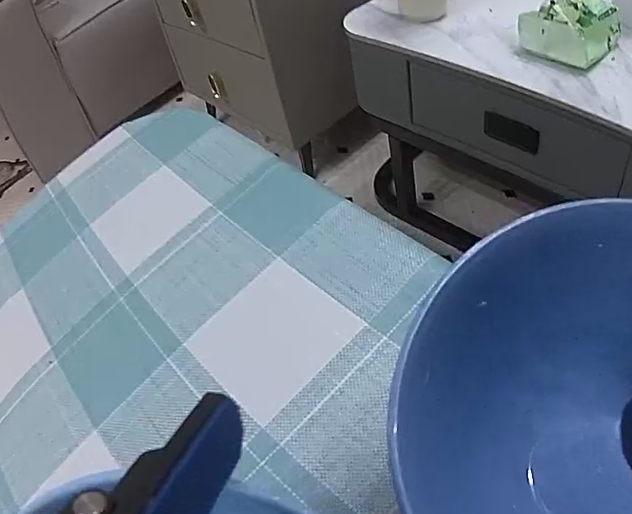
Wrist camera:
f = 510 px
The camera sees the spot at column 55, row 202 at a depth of 396 mm.
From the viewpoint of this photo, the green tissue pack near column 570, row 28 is 475 mm away.
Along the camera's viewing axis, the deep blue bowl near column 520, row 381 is 184 mm out.
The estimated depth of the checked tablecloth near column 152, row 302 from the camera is 302 mm.
